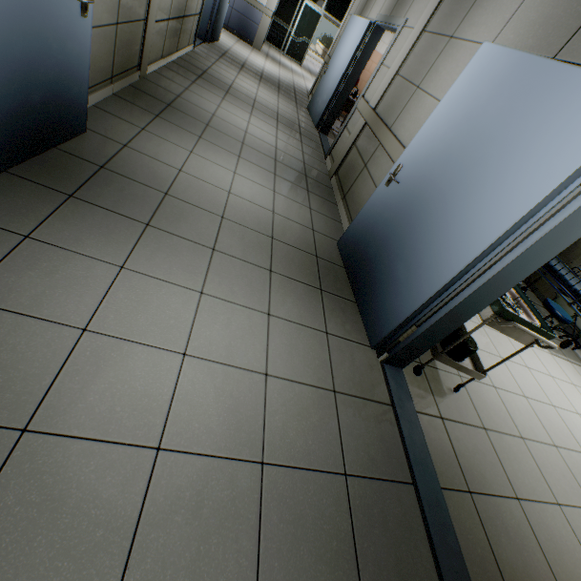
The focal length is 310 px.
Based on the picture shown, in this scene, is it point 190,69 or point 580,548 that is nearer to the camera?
point 580,548

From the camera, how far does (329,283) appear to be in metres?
2.91

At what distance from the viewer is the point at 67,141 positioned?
2448 millimetres

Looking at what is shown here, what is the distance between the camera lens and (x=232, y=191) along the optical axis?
3.22 meters

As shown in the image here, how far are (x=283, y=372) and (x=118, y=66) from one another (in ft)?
12.4

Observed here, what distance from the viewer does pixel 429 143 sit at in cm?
251

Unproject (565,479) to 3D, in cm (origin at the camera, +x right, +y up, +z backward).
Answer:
(237, -163, -258)

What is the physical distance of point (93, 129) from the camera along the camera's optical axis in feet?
9.18

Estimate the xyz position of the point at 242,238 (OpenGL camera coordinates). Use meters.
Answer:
(-0.43, 0.47, -2.74)

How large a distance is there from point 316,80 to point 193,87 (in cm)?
558

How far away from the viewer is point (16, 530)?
102cm

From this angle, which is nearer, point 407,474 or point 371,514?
point 371,514

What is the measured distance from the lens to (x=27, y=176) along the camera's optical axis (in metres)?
2.06

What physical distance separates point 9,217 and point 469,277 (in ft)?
9.15

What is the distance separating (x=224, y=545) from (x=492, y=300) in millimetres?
1999

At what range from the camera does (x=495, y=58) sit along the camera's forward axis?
213cm

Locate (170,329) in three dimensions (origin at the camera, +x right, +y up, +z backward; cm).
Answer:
(-70, -23, -179)

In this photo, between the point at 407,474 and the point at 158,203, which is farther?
the point at 158,203

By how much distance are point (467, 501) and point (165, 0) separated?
6.24 metres

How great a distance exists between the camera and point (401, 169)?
276cm

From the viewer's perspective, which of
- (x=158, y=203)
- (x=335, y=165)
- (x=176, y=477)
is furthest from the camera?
(x=335, y=165)

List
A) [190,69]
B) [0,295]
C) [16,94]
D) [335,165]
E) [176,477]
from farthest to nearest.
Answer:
[190,69], [335,165], [16,94], [0,295], [176,477]

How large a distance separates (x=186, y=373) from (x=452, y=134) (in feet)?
8.21
